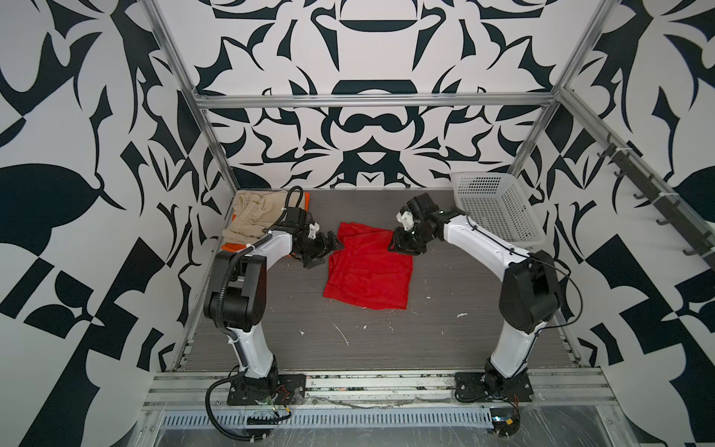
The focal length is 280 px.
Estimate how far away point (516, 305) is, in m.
0.50
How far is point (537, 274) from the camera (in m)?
0.53
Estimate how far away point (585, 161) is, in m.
0.84
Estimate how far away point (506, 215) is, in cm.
114.9
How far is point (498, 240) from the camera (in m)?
0.56
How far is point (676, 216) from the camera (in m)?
0.56
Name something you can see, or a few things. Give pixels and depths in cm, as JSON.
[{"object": "aluminium frame", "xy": [655, 185], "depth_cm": 61.8}]
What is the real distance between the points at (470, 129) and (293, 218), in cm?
74.3
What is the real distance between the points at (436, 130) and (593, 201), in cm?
54.5
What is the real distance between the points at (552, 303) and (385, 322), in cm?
48.1
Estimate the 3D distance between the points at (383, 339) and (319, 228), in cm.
40.1
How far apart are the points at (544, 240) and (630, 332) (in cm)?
33.4
